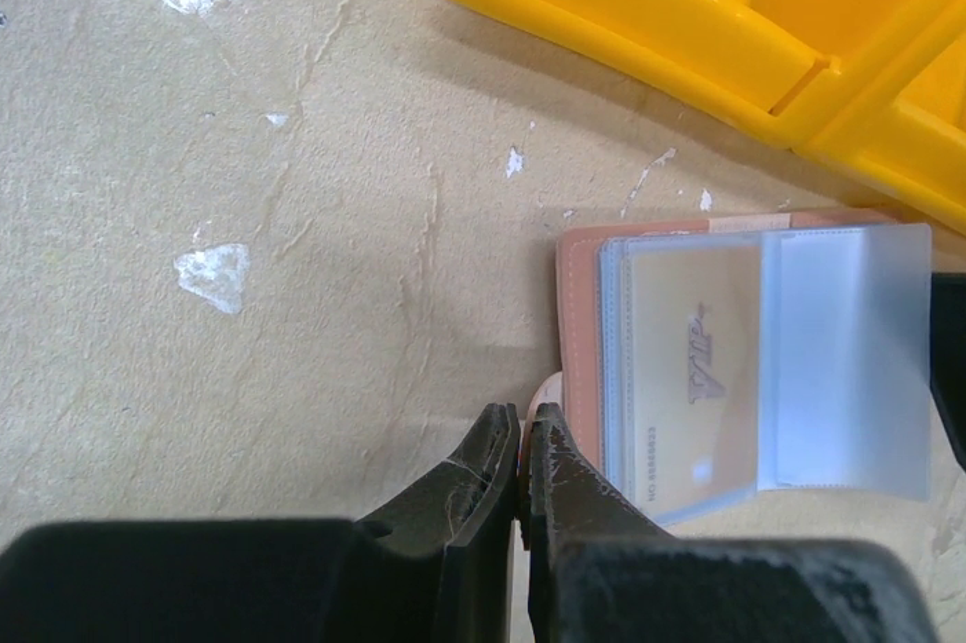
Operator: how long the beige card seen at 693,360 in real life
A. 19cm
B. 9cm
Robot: B
